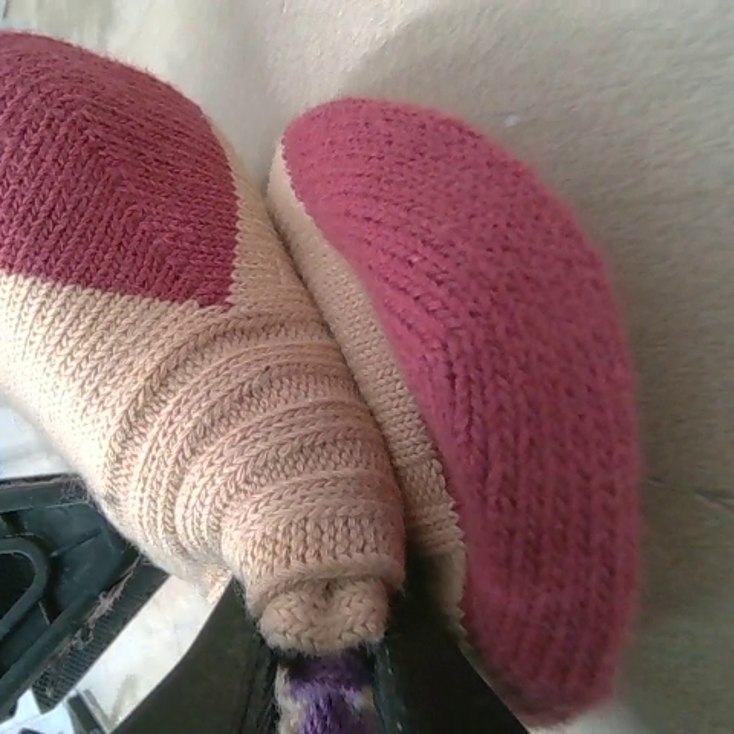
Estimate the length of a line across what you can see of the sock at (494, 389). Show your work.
Actual size: about 3.0 cm
Edge pixels: (387, 435), (622, 336)
Size in the image = sqrt((622 - 387)^2 + (435 - 336)^2) = 255 px
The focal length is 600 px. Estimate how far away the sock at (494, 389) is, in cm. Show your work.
Distance from the camera = focal length * actual size / size in the image = 600 * 3.0 / 255 = 7.1 cm
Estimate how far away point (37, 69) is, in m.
0.077
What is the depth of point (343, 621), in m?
0.064
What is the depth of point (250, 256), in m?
0.083
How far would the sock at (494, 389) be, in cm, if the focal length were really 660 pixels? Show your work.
Distance from the camera = focal length * actual size / size in the image = 660 * 3.0 / 255 = 7.8 cm
